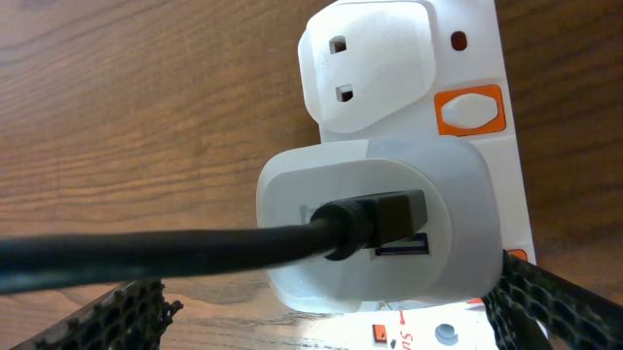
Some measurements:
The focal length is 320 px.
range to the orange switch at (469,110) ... 10.3 centimetres
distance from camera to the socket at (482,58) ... 10.3 centimetres
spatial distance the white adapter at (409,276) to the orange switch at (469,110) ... 5.9 centimetres
